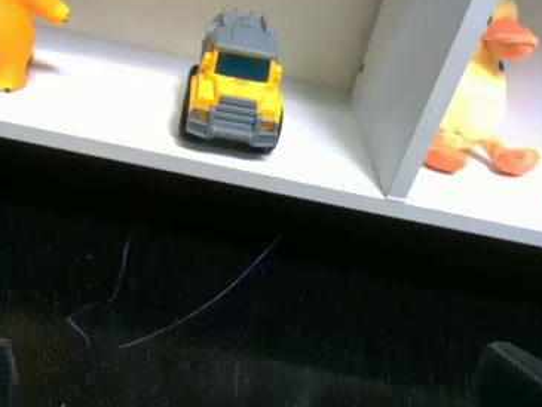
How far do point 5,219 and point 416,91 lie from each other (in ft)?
0.988

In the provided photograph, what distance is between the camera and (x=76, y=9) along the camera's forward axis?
0.423 metres

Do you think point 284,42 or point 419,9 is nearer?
point 419,9

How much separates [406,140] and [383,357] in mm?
143

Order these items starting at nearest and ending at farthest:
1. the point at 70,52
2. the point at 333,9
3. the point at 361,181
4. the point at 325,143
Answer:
the point at 361,181 < the point at 325,143 < the point at 70,52 < the point at 333,9

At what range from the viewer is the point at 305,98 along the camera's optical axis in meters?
0.425

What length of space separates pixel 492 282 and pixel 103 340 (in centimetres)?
33.7

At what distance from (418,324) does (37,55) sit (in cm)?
36.2

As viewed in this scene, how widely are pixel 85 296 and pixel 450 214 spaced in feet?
0.799

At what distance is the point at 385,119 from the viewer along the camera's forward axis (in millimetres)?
350

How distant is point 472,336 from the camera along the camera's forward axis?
37.3 cm

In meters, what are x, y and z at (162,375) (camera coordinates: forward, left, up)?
(0.268, 0.062, -0.099)

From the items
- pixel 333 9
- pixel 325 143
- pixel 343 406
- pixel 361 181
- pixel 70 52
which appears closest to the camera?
pixel 343 406

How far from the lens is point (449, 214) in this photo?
325 millimetres

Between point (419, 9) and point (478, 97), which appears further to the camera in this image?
point (478, 97)

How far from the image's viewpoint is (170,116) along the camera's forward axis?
338 millimetres

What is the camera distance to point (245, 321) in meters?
0.322

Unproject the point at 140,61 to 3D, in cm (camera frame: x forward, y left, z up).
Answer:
(41.3, 11.4, 12.3)

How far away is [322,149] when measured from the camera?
35.1 cm

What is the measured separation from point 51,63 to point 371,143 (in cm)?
25.5

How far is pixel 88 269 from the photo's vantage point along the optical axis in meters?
0.322

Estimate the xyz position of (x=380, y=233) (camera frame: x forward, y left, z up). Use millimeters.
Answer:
(466, -101, -29)

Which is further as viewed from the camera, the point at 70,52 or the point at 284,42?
the point at 284,42
